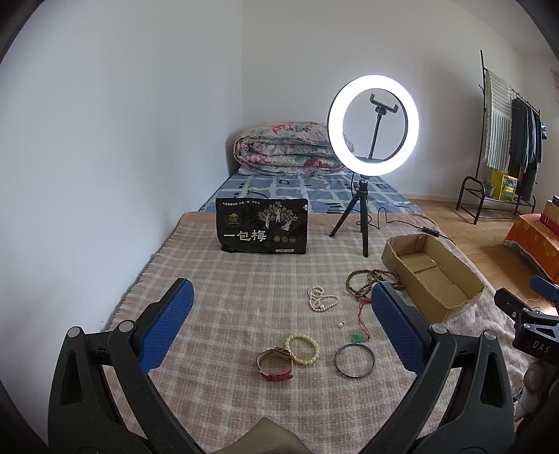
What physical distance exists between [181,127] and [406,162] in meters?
1.88

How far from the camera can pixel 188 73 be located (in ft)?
2.06

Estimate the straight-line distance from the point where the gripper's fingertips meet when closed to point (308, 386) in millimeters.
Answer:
252

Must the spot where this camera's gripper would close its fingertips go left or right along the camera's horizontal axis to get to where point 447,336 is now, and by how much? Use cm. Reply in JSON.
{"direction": "right", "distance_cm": 6.4}

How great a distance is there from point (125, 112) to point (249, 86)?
1417mm

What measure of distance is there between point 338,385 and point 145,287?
45.0cm

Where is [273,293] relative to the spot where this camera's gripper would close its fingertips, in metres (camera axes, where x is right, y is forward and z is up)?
(-0.014, 0.309, -0.120)

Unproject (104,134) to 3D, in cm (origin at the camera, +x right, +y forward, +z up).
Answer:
(-36.9, 31.2, 18.0)

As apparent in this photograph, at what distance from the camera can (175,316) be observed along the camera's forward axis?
85mm

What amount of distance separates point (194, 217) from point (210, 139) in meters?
0.46

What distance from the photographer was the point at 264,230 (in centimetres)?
55.4

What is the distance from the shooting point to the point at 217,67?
2.949 feet

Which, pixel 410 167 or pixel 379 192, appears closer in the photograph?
pixel 379 192

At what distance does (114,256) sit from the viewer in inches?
14.69

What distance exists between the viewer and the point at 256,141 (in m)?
1.23

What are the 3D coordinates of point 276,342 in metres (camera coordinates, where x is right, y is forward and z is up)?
(-0.005, 0.330, -0.211)

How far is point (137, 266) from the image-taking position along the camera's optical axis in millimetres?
459

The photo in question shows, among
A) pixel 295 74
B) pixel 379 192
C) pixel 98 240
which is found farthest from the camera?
pixel 295 74

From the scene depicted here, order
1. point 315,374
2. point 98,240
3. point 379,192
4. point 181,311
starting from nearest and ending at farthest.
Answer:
point 181,311 → point 315,374 → point 98,240 → point 379,192

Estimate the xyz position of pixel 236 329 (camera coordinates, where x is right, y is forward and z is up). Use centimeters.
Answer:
(-7.9, 35.0, -20.0)

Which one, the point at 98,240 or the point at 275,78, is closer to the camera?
the point at 98,240

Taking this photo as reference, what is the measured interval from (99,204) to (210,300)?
31.2 cm

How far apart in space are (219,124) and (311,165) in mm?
616

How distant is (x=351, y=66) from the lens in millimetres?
1377

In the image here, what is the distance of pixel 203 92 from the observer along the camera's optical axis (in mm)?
794

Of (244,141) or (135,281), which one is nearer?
(135,281)

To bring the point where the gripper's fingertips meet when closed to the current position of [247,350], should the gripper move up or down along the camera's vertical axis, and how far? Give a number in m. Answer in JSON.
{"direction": "down", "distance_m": 0.186}
